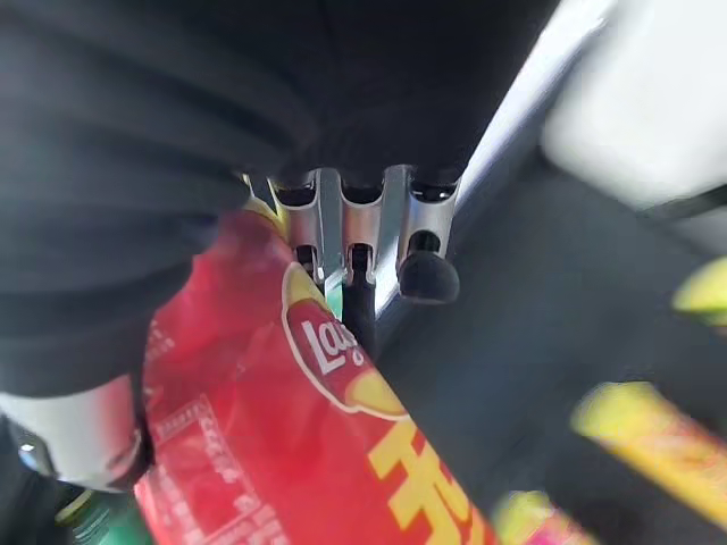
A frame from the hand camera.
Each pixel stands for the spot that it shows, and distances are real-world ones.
- direct distance the spot at x=320, y=301–the spot at x=135, y=307: 5.9 cm
- point-to-point distance the spot at x=372, y=354–the spot at x=662, y=374: 56.2 cm
- depth to the spot at x=320, y=301: 11.5 cm
- est. distance the spot at x=33, y=409 to the spot at x=394, y=510: 7.6 cm
